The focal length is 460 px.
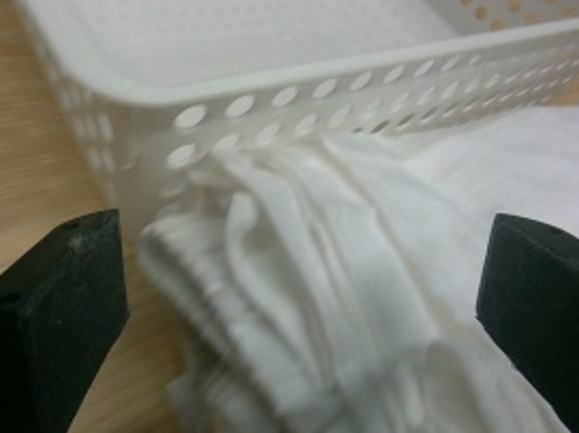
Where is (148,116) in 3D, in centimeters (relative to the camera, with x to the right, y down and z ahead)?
(-3.3, -2.3, 10.6)

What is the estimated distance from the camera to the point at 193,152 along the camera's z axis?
12.9 cm

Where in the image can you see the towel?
[319,289]

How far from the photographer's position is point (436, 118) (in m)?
0.215

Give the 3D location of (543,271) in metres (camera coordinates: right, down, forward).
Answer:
(0.043, 0.009, 0.081)

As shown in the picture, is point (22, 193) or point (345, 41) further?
point (345, 41)

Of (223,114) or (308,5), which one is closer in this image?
(223,114)

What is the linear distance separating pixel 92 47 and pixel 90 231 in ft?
0.156

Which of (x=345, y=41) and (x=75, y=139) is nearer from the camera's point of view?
(x=75, y=139)

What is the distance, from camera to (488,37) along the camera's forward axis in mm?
171

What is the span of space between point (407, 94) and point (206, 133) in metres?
0.085

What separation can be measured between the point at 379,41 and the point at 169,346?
0.230 m

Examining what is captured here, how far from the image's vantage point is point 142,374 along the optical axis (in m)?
0.144

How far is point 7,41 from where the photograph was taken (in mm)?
202

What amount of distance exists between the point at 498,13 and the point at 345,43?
10.5 centimetres

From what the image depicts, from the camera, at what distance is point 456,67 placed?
0.174 meters

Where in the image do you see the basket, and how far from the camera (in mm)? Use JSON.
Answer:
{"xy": [319, 65], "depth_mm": 132}

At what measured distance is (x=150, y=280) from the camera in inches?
6.40

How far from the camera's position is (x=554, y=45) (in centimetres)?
21.0
